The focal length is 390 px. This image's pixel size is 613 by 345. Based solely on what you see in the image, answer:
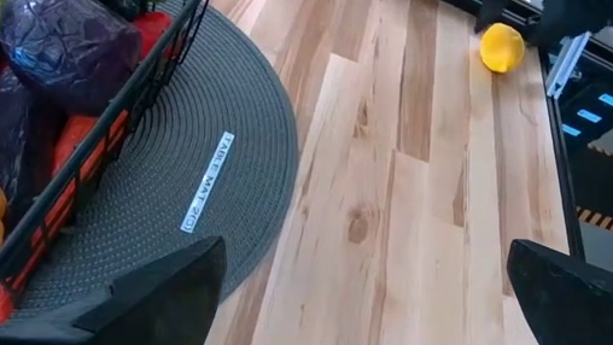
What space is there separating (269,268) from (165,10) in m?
0.273

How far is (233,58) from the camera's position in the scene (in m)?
0.397

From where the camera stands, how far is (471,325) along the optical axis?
326mm

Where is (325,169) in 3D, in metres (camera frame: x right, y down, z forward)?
(0.018, -0.003, 0.365)

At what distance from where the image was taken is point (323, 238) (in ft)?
1.083

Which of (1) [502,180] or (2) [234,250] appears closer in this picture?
(2) [234,250]

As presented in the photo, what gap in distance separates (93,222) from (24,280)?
0.175 feet

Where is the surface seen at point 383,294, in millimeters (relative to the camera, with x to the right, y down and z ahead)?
(64, 103, 319)

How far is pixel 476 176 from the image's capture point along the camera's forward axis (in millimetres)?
415

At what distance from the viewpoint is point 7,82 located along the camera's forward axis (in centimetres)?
22.5

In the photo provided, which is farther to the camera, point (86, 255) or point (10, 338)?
point (86, 255)

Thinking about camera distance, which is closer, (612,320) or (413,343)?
(612,320)

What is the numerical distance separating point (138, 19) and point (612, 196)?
2147 mm

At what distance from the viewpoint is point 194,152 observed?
33.5 cm

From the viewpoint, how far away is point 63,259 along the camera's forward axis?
27.0cm

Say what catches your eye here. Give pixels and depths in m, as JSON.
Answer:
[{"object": "round grey woven mat", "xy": [223, 138], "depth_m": 0.348}, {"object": "yellow toy lemon", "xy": [501, 48], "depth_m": 0.501}]

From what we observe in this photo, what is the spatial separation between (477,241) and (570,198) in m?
0.168

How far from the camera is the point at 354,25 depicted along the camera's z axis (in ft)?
1.570
